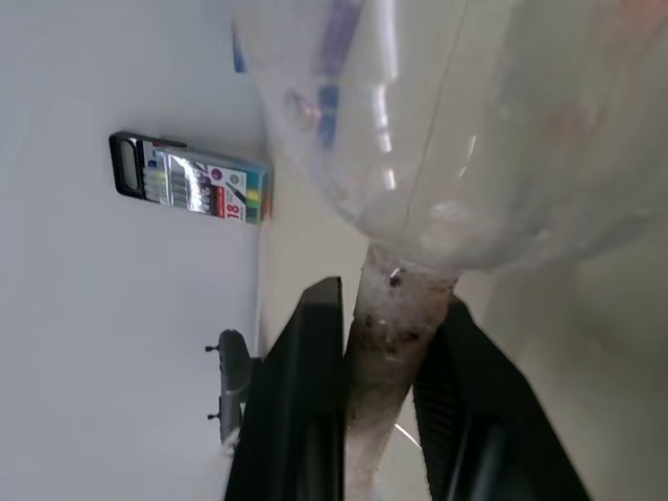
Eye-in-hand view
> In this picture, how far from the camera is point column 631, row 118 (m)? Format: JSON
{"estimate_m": 0.061}
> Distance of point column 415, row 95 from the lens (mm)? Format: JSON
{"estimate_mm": 61}
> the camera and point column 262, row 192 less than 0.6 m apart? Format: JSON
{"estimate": true}
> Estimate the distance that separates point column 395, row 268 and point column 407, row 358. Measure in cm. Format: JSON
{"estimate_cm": 1.8}
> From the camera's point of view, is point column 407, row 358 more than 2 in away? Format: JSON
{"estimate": true}
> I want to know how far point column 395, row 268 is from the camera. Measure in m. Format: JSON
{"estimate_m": 0.064}
